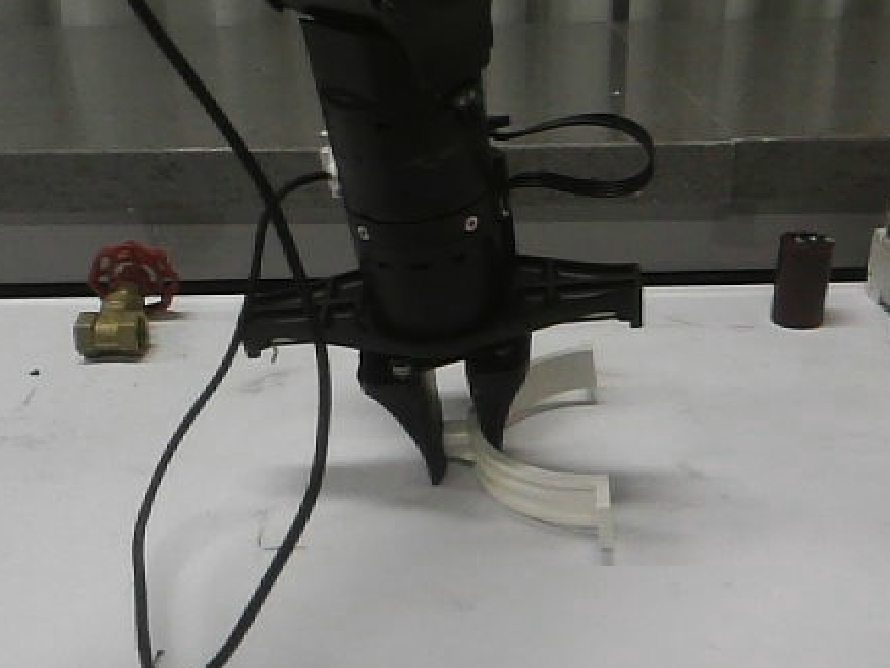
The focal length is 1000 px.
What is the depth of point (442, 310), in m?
0.37
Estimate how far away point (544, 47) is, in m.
1.28
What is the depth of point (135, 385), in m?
0.54
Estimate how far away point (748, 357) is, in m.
0.56
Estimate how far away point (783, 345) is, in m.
0.58
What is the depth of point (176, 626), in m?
0.36
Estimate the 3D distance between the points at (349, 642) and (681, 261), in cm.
39.4
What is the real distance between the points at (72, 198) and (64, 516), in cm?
27.2
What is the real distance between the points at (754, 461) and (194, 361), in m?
0.31
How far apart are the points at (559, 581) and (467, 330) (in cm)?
10.2
